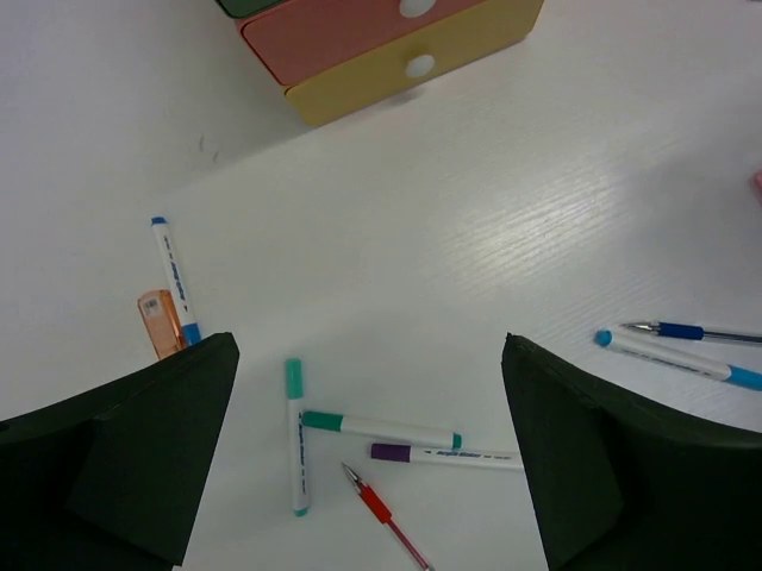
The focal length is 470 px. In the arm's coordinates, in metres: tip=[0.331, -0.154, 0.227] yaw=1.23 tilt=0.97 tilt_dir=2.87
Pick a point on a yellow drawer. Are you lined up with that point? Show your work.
Yellow drawer: at (480, 30)
Going straight down, the gripper lands at: (406, 336)
Gap right in the picture ≈ 0.057 m
Gap up in the picture ≈ 0.207 m
Picture right, in the arm's axes = (cos(yaw), sin(yaw)) = (cos(1.23), sin(1.23)) = (0.334, 0.942)
Picture up, in the arm's axes = (-sin(yaw), cos(yaw)) = (-0.942, 0.334)
Move = gap right × picture right + gap up × picture up = 0.057 × (0.334, 0.942) + 0.207 × (-0.942, 0.334) = (-0.176, 0.123) m
Target = tip + move = (0.331, -0.154) + (-0.176, 0.123) = (0.155, -0.031) m
Distance to move = √((-0.176)² + 0.123²) = 0.215 m
Lined up (within 0.02 m)? 0.215 ≥ 0.02, so no
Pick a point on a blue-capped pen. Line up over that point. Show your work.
Blue-capped pen: at (655, 327)
Going straight down, the gripper lands at: (406, 336)
Gap right in the picture ≈ 0.184 m
Gap up in the picture ≈ 0.004 m
Picture right, in the arm's axes = (cos(yaw), sin(yaw)) = (cos(1.23), sin(1.23)) = (0.334, 0.942)
Picture up, in the arm's axes = (-sin(yaw), cos(yaw)) = (-0.942, 0.334)
Move = gap right × picture right + gap up × picture up = 0.184 × (0.334, 0.942) + 0.004 × (-0.942, 0.334) = (0.058, 0.175) m
Target = tip + move = (0.331, -0.154) + (0.058, 0.175) = (0.389, 0.021) m
Distance to move = √(0.058² + 0.175²) = 0.184 m
Already lined up (within 0.02 m)? 0.184 ≥ 0.02, so no
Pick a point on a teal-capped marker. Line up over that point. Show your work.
Teal-capped marker: at (326, 421)
Going straight down, the gripper lands at: (406, 336)
Gap right in the picture ≈ -0.063 m
Gap up in the picture ≈ -0.067 m
Picture right, in the arm's axes = (cos(yaw), sin(yaw)) = (cos(1.23), sin(1.23)) = (0.334, 0.942)
Picture up, in the arm's axes = (-sin(yaw), cos(yaw)) = (-0.942, 0.334)
Move = gap right × picture right + gap up × picture up = -0.063 × (0.334, 0.942) + (-0.067) × (-0.942, 0.334) = (0.042, -0.082) m
Target = tip + move = (0.331, -0.154) + (0.042, -0.082) = (0.373, -0.236) m
Distance to move = √(0.042² + (-0.082)²) = 0.092 m
Already lined up (within 0.02 m)? 0.092 ≥ 0.02, so no
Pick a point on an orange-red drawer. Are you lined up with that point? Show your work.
Orange-red drawer: at (300, 38)
Going straight down, the gripper lands at: (406, 336)
Gap right in the picture ≈ -0.047 m
Gap up in the picture ≈ 0.164 m
Picture right, in the arm's axes = (cos(yaw), sin(yaw)) = (cos(1.23), sin(1.23)) = (0.334, 0.942)
Picture up, in the arm's axes = (-sin(yaw), cos(yaw)) = (-0.942, 0.334)
Move = gap right × picture right + gap up × picture up = -0.047 × (0.334, 0.942) + 0.164 × (-0.942, 0.334) = (-0.170, 0.011) m
Target = tip + move = (0.331, -0.154) + (-0.170, 0.011) = (0.161, -0.143) m
Distance to move = √((-0.170)² + 0.011²) = 0.170 m
Lined up (within 0.02 m)? 0.170 ≥ 0.02, so no
